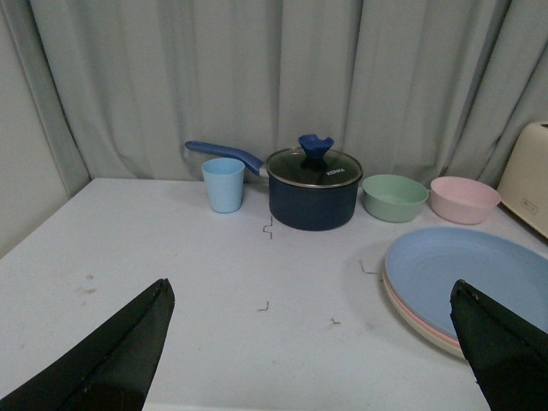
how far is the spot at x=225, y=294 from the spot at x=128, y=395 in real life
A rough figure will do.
38 cm

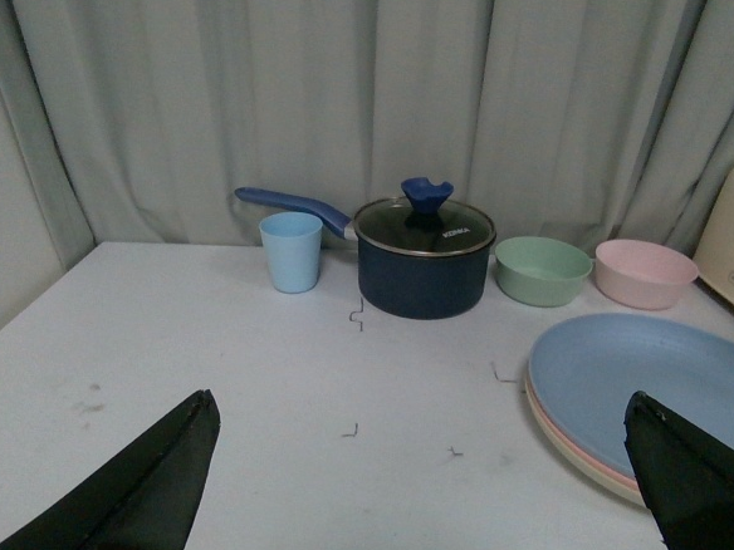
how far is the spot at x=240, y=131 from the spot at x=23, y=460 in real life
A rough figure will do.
43 cm

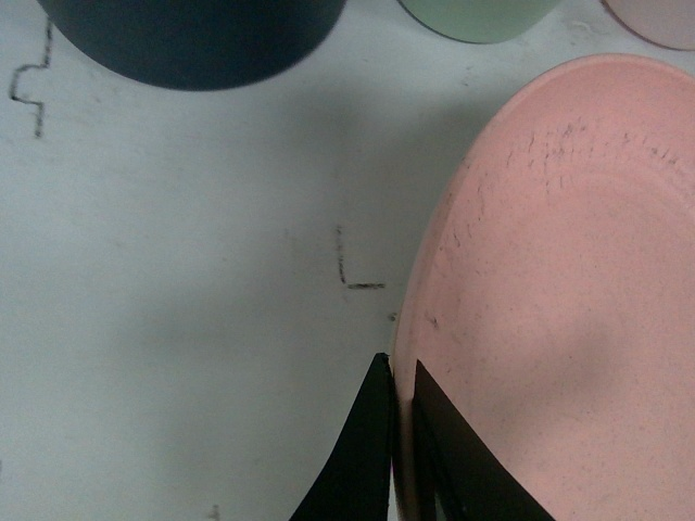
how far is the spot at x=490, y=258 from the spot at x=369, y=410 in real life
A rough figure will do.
8 cm

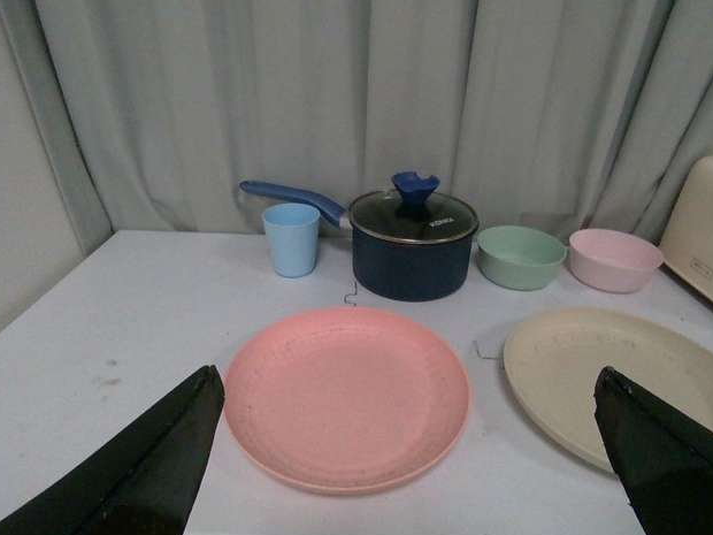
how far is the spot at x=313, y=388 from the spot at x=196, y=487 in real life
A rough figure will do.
37 cm

